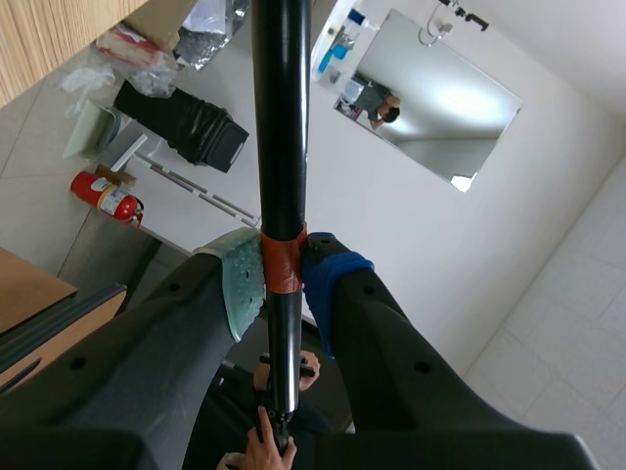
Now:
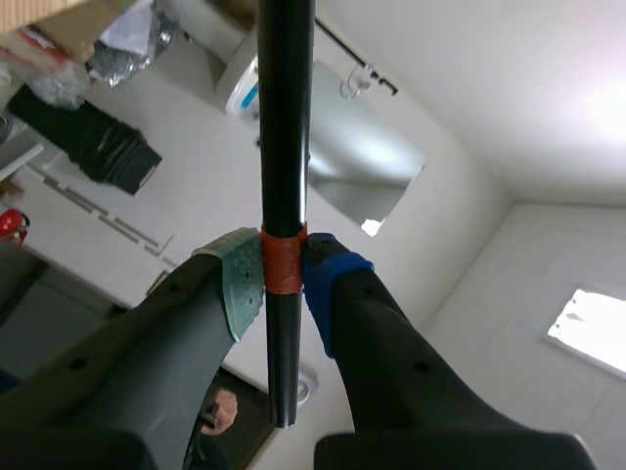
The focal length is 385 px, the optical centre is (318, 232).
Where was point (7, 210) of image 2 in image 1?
[125, 196]
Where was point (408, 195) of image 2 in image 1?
[501, 145]
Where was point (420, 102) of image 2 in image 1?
[511, 38]
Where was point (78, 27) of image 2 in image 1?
[164, 18]
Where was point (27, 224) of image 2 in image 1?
[142, 208]
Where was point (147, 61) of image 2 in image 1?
[226, 39]
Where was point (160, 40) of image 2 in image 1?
[236, 16]
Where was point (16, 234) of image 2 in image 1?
[134, 217]
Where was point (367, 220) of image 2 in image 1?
[455, 177]
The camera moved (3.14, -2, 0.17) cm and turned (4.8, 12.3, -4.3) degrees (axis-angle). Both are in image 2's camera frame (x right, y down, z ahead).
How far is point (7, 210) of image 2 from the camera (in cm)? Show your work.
Same point in image 1: (125, 196)
Lens distortion: too large to triangulate
Depth ≈ 173.6 cm
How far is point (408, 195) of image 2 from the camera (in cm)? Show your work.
Same point in image 1: (501, 145)
Lens distortion: small
Corrected for the turn = (501, 145) rotated by (-4.8, -12.3, 4.3) degrees = (410, 193)
Disparity in x = 410 − 408 = 2 px, too small to triangulate
Depth ≈ 242.0 cm
